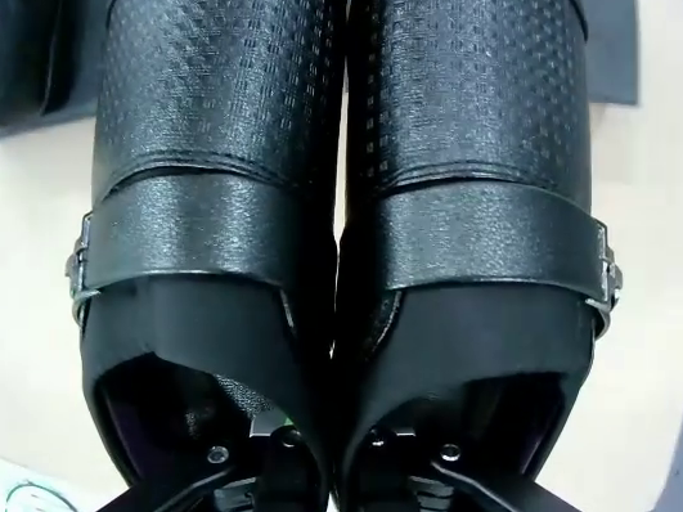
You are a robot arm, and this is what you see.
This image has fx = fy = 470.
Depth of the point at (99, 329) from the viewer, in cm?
Maybe 9.7cm.
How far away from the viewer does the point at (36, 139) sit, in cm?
It's about 39.1cm away.
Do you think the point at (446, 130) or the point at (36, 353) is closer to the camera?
Should be the point at (446, 130).
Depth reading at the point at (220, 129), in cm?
Looks like 9.6cm.
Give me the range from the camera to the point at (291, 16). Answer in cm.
Around 10.2cm.
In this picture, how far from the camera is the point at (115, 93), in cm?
Maybe 10.3cm.
